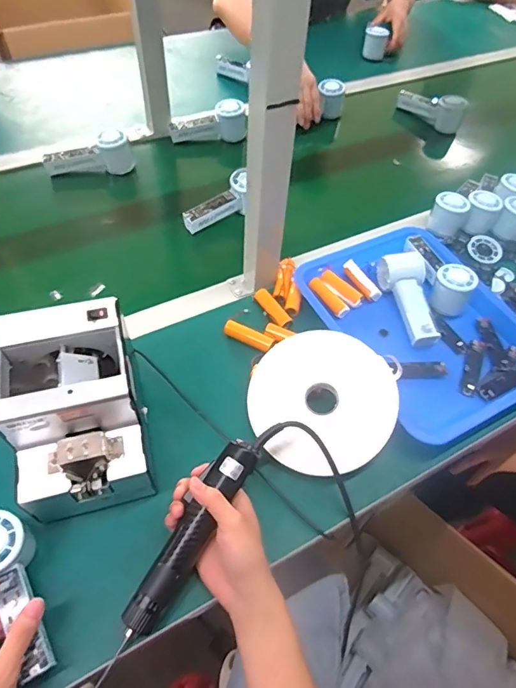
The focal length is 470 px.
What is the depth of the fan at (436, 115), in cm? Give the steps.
Endpoints: (396, 106), (465, 114)
Actual size ≈ 15.5 cm
Size in pixels = √((465 - 396)² + (114 - 106)²) = 69 px
Distance = focal length × actual size / size in pixels = 470 × 15.5 / 69 = 105.6 cm
